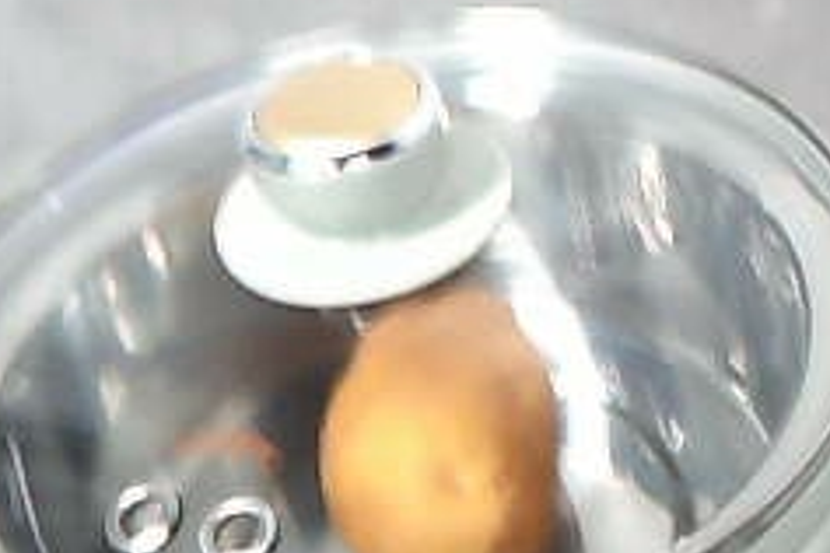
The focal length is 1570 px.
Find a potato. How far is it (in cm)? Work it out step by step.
Pixel: (439, 439)
Endpoints: (320, 446), (555, 446)
Size in pixels = 555 - 320 = 235 px
True size ≈ 6.0 cm
Depth = focal length * true size / size in pixels = 1570 * 6.0 / 235 = 40.1 cm
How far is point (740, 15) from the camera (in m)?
0.729
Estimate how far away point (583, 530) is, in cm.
45.2
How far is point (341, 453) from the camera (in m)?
0.403
